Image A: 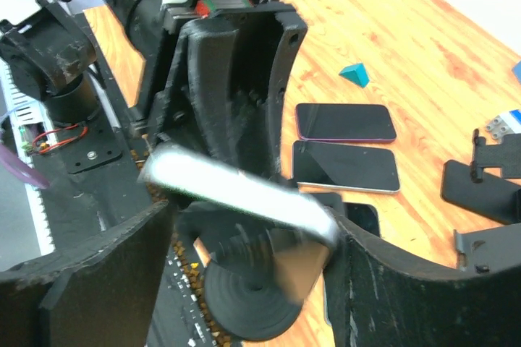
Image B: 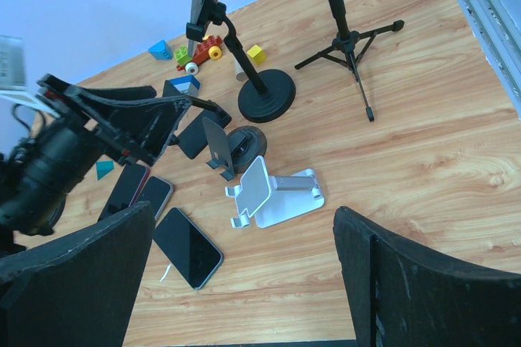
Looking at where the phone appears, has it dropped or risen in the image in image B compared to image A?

dropped

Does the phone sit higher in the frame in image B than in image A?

no

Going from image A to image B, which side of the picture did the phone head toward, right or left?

left

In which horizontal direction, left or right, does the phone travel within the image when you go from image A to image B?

left

